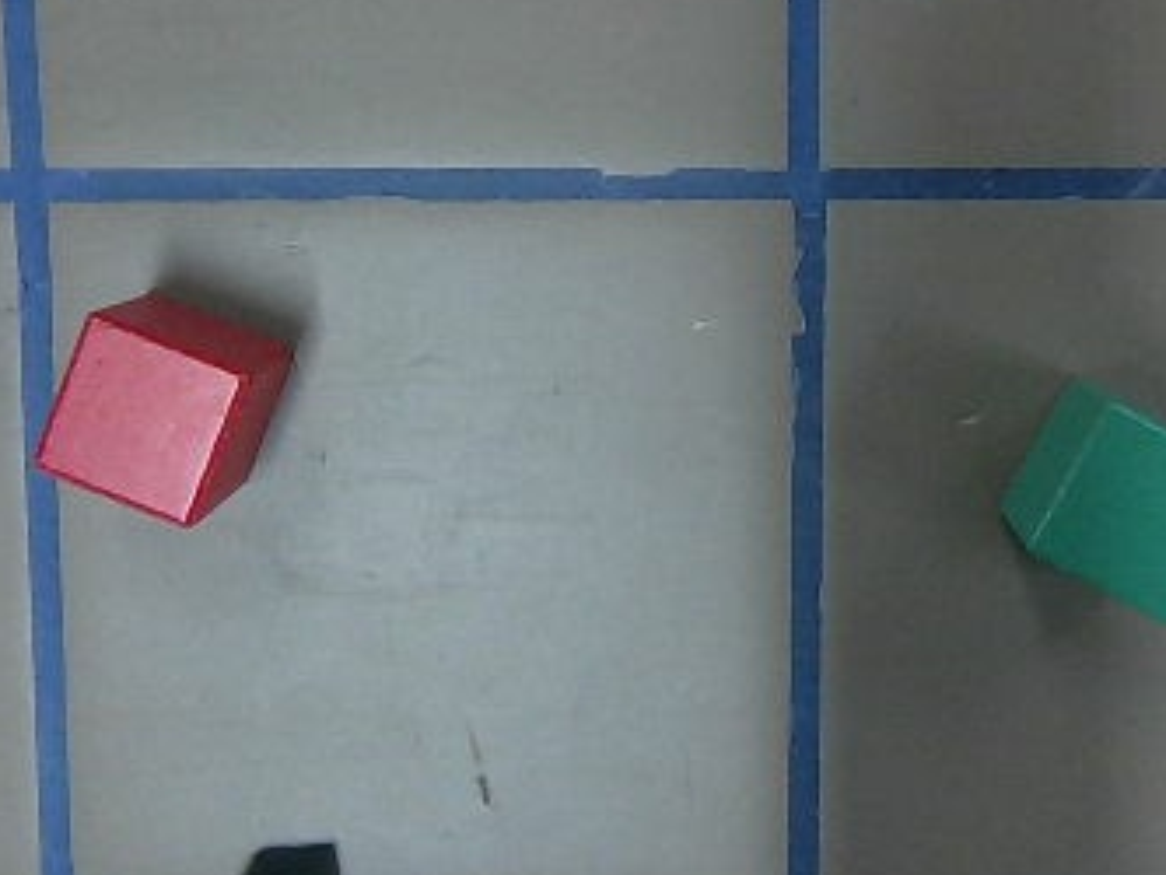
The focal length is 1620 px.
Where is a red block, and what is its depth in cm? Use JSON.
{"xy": [173, 390], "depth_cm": 45.8}
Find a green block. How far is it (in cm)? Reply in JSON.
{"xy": [1115, 502], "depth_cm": 45.8}
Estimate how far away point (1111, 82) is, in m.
0.50
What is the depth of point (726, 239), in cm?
50.2
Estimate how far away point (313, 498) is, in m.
0.51
